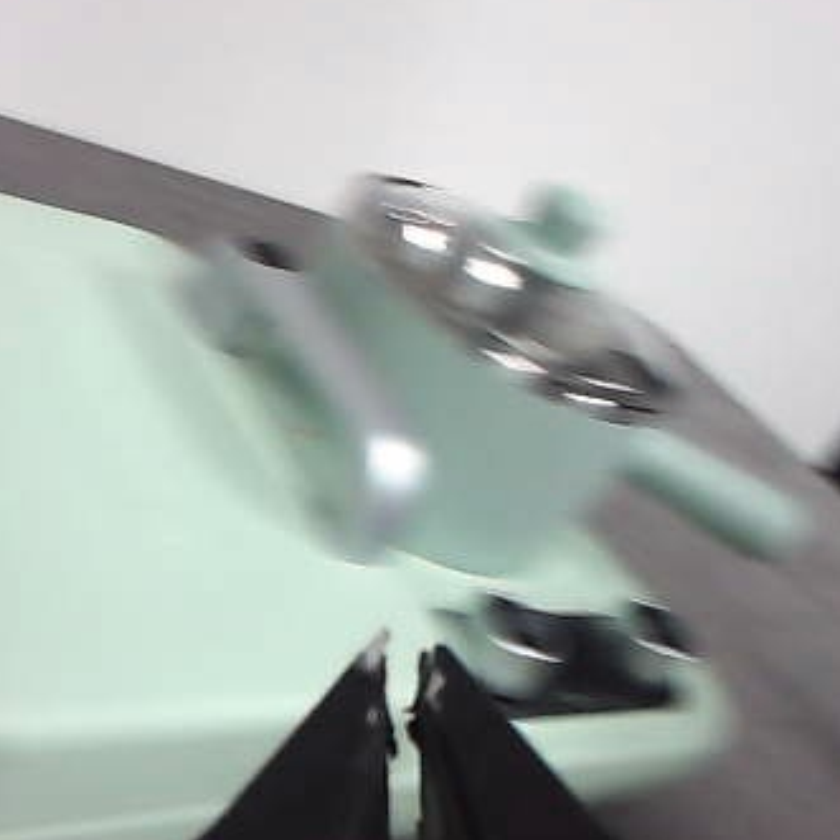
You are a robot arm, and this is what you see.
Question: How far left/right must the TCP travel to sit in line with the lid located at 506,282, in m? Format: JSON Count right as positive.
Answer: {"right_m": 0.038}

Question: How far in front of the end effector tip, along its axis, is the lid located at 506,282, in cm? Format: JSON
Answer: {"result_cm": 32.9}

